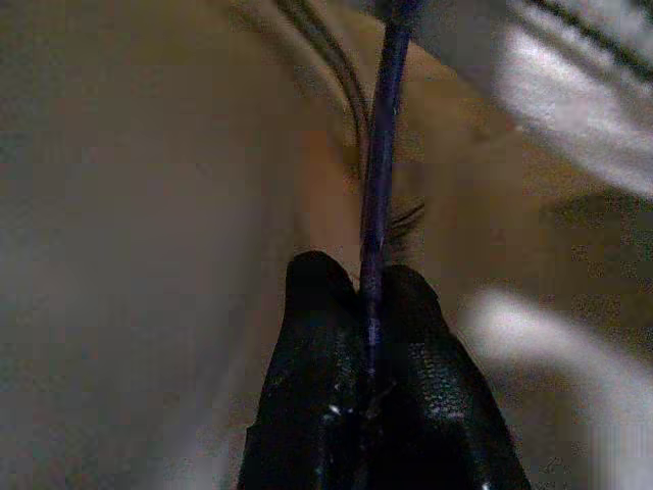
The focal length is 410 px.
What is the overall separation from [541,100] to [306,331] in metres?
0.06

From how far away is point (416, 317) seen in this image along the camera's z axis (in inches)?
2.72

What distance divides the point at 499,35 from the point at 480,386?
0.06 m

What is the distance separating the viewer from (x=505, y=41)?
0.230 feet

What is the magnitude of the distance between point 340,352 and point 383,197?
0.03m

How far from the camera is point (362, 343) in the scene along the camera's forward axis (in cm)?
6.9

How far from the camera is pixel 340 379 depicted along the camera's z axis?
0.198 feet

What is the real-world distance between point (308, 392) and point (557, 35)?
6.8cm

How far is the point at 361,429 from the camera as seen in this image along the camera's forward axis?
0.207 ft

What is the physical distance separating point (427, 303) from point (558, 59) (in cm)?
4.7

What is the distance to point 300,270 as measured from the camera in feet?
0.28

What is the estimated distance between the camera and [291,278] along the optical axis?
0.08 m

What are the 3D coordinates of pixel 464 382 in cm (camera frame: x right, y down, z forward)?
(2.1, 2.0, 6.0)

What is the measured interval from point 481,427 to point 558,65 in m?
0.06

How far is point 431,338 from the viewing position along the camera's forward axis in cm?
6.5

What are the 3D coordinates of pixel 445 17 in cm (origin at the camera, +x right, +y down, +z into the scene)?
(2.1, -3.9, 7.0)

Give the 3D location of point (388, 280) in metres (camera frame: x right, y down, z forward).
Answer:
(0.013, 0.007, 0.080)

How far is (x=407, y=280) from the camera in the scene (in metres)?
0.08
